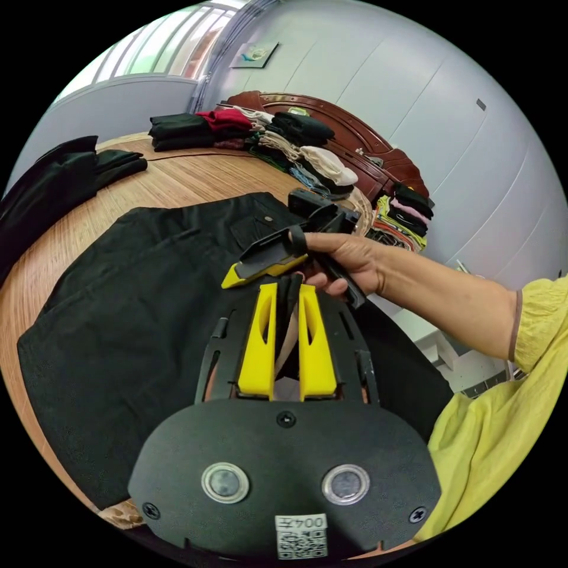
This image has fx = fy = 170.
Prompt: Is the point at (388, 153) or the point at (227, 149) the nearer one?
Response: the point at (227, 149)

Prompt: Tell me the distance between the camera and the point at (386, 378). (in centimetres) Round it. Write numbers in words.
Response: twenty-five centimetres

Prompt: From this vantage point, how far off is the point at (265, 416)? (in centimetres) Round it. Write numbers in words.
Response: five centimetres

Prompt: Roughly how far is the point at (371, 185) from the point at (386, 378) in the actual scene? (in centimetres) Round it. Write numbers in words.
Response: one hundred fifty-five centimetres

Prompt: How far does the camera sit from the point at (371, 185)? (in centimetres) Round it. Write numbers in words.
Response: one hundred twenty centimetres

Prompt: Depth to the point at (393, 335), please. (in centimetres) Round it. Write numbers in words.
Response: thirty-one centimetres

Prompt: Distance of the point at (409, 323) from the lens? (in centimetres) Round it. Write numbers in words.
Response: one hundred twenty centimetres

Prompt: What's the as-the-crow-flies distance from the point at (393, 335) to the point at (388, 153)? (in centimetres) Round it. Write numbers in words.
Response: one hundred seventy-seven centimetres

